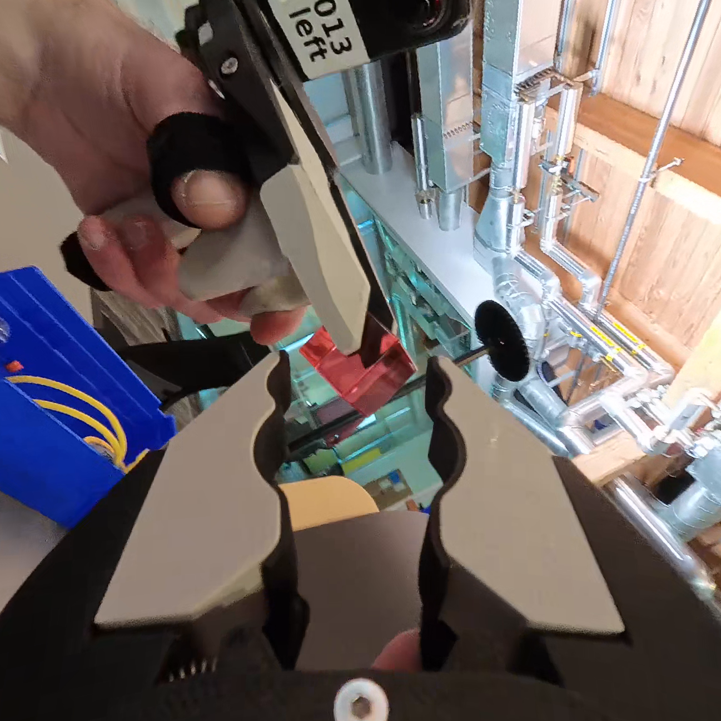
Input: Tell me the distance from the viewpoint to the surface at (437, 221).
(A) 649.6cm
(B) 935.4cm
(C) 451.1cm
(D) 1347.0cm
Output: C
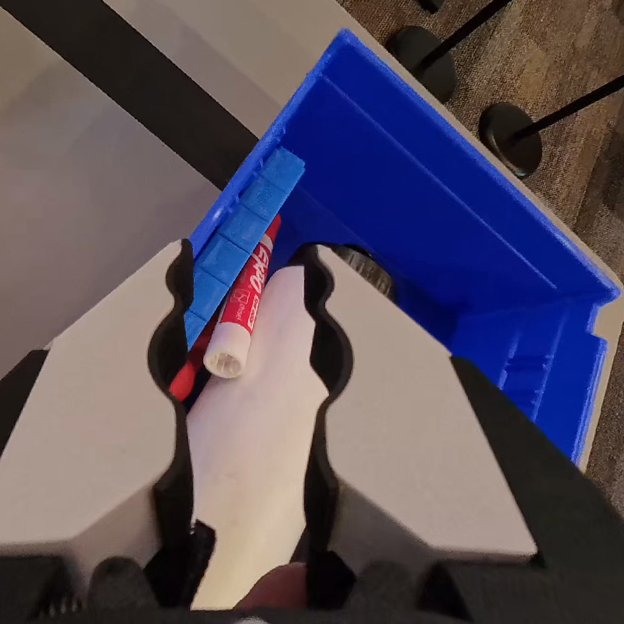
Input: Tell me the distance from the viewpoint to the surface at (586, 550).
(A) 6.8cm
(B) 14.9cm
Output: A
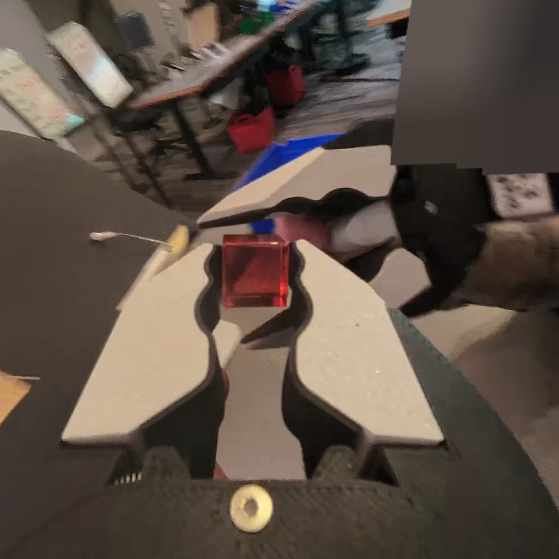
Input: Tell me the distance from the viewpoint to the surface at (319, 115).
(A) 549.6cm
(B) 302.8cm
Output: B
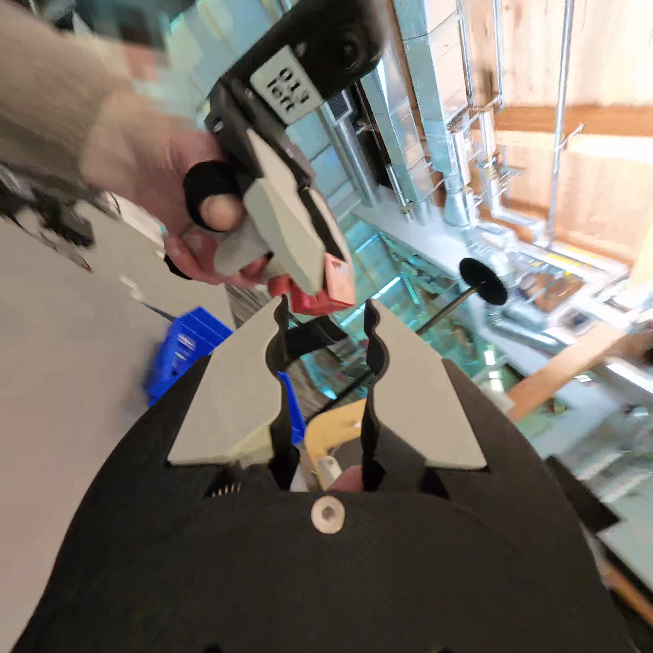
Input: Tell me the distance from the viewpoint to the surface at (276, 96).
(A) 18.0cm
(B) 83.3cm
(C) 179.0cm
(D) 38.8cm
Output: A
